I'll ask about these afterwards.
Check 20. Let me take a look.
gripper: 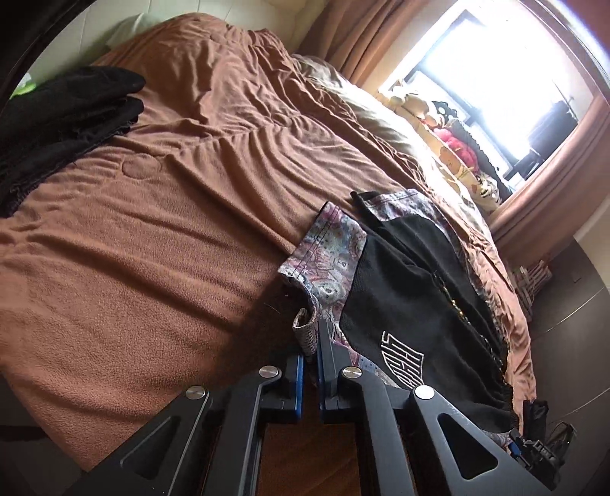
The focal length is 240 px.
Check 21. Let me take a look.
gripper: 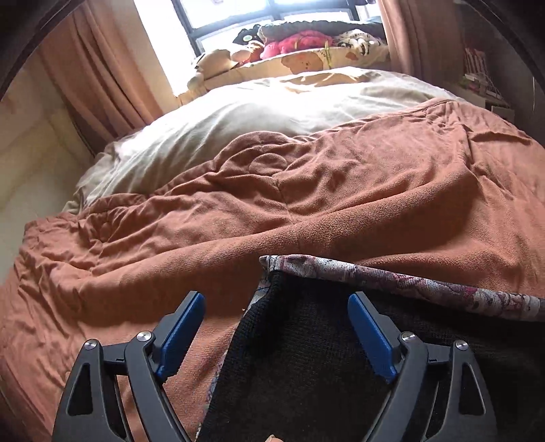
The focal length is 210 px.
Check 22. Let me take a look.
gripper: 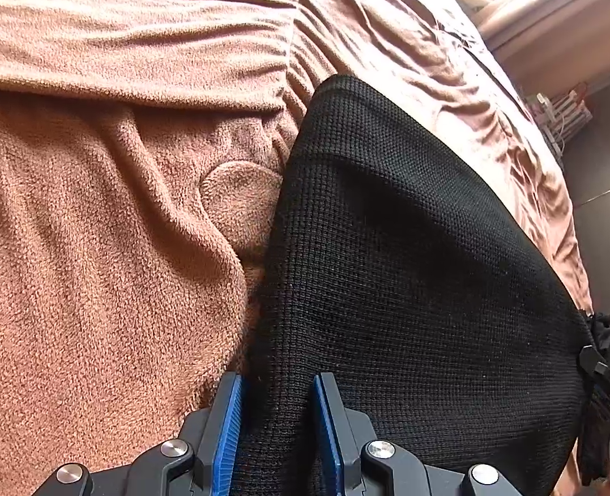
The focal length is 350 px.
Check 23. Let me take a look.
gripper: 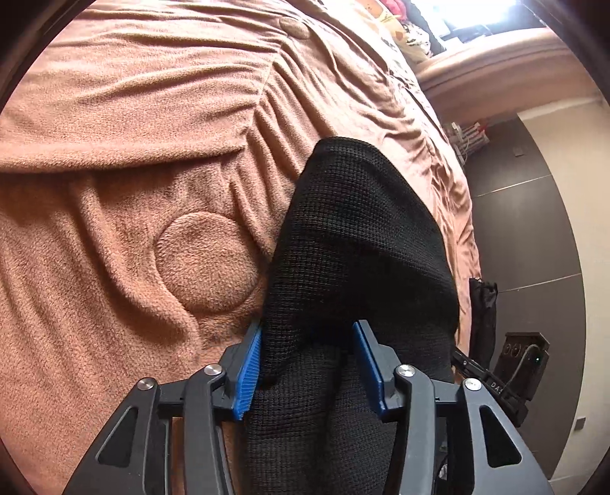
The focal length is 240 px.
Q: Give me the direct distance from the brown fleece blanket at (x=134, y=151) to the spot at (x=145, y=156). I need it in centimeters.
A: About 0.7 centimetres.
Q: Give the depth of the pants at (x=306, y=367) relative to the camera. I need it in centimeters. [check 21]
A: That's 11.4 centimetres.
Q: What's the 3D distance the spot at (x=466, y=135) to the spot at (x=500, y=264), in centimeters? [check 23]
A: Somewhere around 95.9 centimetres.
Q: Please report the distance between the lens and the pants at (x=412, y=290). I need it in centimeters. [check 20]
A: Estimated at 30.8 centimetres.
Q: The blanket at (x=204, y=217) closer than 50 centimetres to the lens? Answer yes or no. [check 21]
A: yes
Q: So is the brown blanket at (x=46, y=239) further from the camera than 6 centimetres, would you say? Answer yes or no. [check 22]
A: yes
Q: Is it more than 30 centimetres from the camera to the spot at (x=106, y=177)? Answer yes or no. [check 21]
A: yes
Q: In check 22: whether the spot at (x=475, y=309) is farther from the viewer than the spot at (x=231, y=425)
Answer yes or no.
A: yes
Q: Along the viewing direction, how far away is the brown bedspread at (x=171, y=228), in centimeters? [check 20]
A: It's 20.1 centimetres away.
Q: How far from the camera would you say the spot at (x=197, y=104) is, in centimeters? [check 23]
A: About 11.3 centimetres.
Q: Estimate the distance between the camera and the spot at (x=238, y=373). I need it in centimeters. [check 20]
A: Roughly 15.6 centimetres from the viewpoint.
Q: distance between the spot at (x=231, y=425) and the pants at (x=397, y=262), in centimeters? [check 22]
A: Roughly 10.3 centimetres.
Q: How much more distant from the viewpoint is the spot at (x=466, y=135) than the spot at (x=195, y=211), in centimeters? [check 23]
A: Approximately 110.9 centimetres.
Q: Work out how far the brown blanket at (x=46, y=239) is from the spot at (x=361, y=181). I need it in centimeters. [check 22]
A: The distance is about 13.1 centimetres.
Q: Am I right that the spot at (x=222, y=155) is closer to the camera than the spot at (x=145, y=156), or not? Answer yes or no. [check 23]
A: no
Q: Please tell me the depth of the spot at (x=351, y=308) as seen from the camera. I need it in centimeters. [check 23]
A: It's about 12.6 centimetres away.
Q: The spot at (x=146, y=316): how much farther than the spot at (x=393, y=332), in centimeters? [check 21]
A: Something like 12.0 centimetres.
